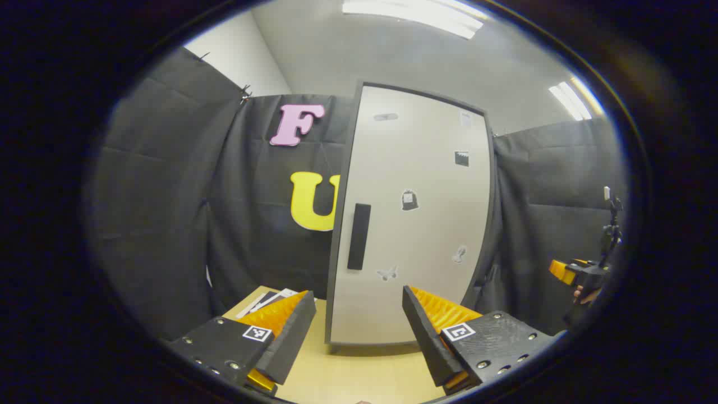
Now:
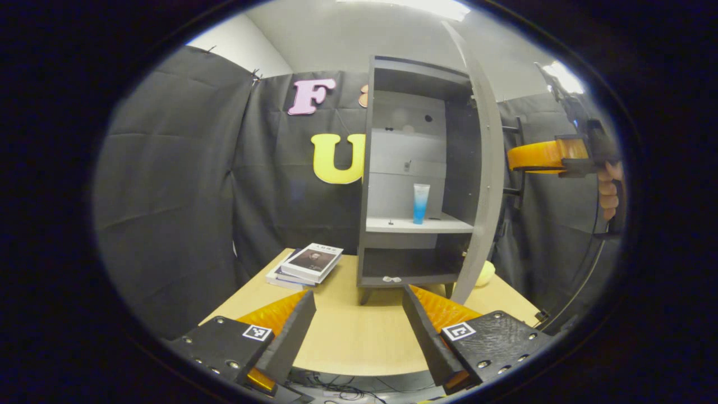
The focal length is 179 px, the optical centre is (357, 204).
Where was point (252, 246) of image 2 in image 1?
[227, 280]
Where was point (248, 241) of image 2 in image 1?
[223, 276]
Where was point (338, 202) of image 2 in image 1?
[316, 248]
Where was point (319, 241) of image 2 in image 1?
[292, 287]
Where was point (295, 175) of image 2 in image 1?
[271, 217]
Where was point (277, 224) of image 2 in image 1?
[252, 264]
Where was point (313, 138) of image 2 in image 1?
[293, 176]
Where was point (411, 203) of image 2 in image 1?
hidden
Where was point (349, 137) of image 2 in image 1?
[331, 178]
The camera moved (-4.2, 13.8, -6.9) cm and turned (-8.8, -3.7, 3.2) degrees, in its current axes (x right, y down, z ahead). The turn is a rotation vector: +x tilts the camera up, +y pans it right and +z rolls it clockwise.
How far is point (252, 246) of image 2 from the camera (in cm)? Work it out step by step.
In image 1: (227, 280)
Lens distortion: too large to triangulate
Depth ≈ 96.3 cm
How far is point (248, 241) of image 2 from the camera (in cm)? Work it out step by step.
In image 1: (223, 276)
Lens distortion: too large to triangulate
Depth ≈ 95.5 cm
